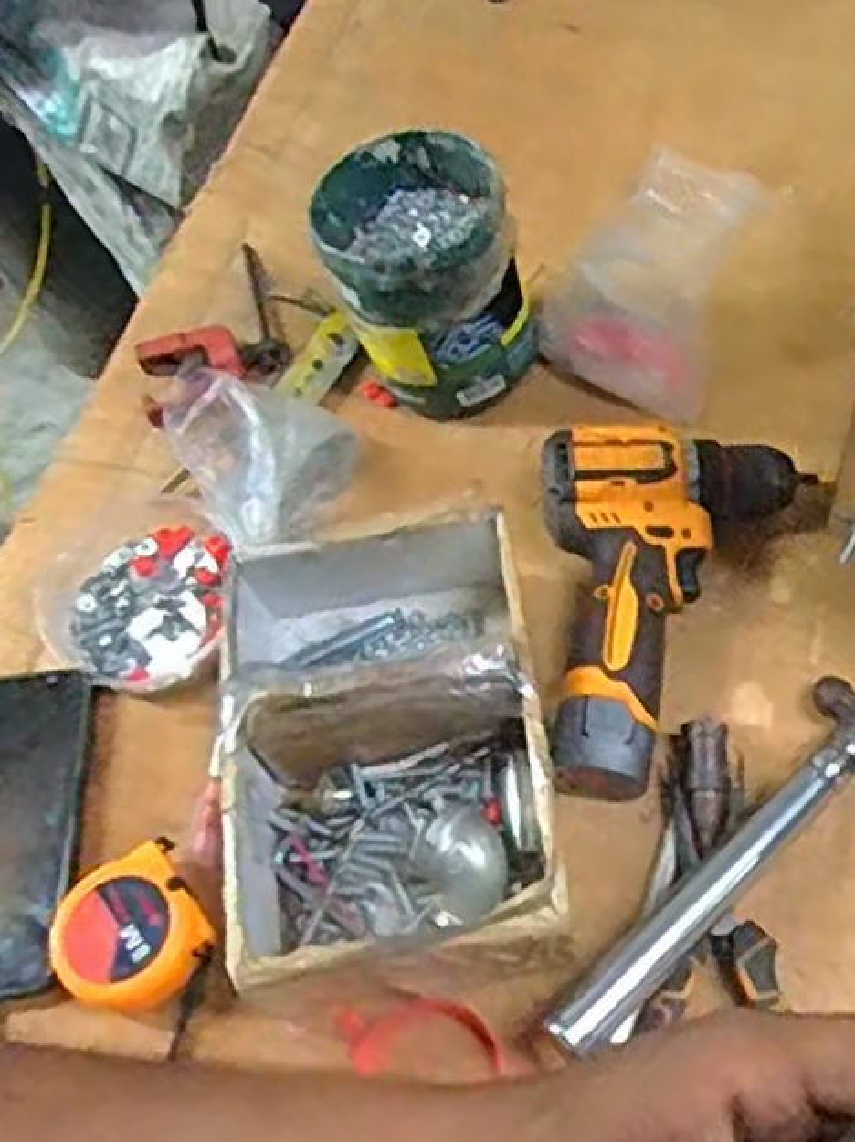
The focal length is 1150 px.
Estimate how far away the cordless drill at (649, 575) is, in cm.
62.1
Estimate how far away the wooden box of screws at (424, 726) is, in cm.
56.7
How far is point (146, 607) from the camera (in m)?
0.646
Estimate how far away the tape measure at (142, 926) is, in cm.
54.5
